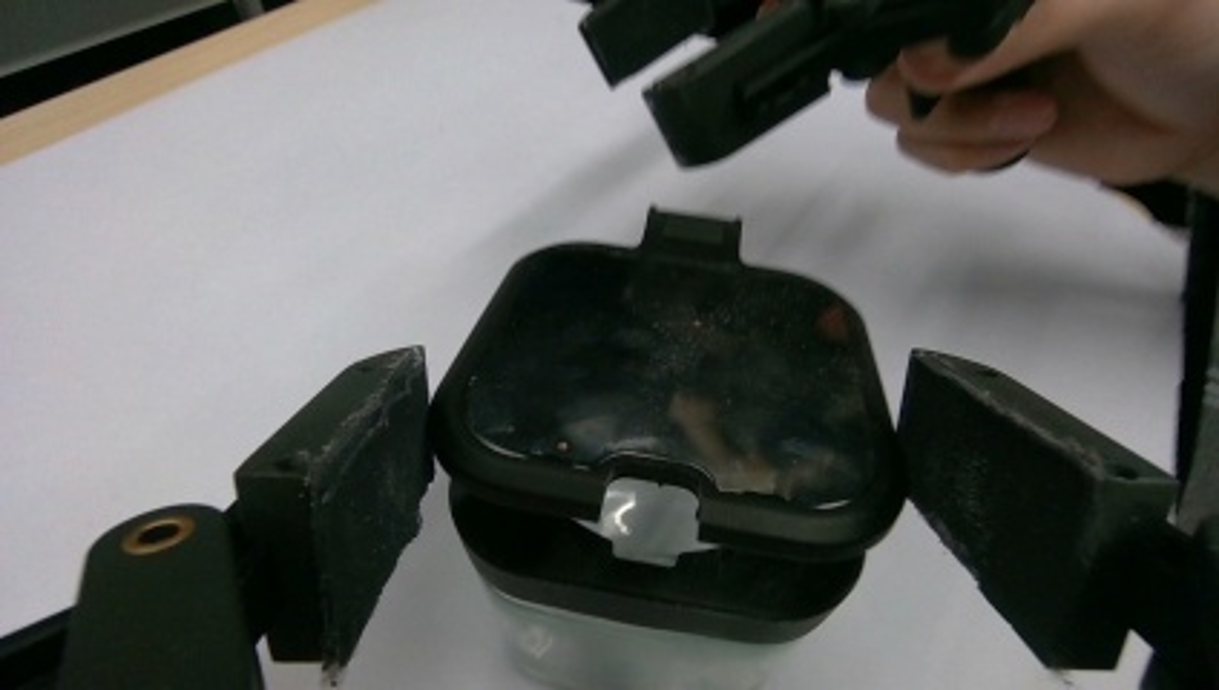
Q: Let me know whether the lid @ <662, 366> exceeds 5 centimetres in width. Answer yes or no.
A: yes
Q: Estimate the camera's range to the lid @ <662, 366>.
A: around 12.2 centimetres
